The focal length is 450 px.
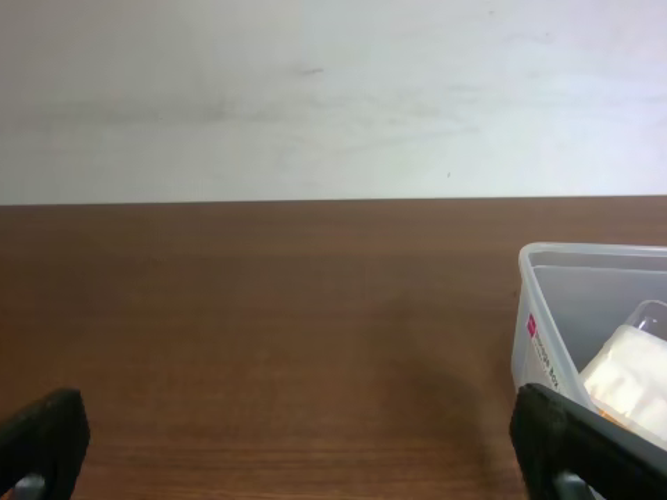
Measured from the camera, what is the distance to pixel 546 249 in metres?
0.305

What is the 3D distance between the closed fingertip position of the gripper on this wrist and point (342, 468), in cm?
20.4

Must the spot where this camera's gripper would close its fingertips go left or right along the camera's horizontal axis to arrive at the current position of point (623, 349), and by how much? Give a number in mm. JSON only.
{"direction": "right", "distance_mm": 174}

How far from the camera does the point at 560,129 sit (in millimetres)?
581

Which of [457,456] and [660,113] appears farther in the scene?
[660,113]

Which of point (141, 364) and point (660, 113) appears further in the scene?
point (660, 113)

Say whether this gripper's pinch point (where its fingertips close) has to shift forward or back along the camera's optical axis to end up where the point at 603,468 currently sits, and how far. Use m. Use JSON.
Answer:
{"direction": "back", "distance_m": 0.024}

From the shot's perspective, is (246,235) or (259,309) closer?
(259,309)

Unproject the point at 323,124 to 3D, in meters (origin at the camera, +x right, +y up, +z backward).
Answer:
(-0.014, 0.160, -0.576)

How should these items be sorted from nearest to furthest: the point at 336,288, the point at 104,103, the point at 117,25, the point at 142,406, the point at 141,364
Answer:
the point at 142,406, the point at 141,364, the point at 336,288, the point at 117,25, the point at 104,103

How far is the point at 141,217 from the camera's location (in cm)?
58.7

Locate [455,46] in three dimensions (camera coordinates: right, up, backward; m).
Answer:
(0.141, 0.237, -0.534)

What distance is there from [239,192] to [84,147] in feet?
0.716

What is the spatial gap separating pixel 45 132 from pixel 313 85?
14.41 inches

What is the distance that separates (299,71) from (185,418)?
1.364ft

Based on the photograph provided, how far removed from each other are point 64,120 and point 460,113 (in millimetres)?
512

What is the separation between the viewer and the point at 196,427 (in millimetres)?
297

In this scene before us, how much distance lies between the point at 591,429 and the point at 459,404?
0.258 m

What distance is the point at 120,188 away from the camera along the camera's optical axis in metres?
0.616

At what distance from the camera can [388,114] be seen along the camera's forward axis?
57.1 cm

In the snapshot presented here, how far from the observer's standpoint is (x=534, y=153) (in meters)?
0.595

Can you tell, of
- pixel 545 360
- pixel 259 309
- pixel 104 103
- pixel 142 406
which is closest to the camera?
pixel 545 360

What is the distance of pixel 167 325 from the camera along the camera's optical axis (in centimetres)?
38.9

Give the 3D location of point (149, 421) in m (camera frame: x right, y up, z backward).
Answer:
(-0.126, -0.118, -0.300)

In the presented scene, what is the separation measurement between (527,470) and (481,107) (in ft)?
1.776

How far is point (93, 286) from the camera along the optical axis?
0.442 metres

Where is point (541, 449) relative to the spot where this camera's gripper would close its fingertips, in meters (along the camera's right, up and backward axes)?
(0.047, -0.004, 0.007)
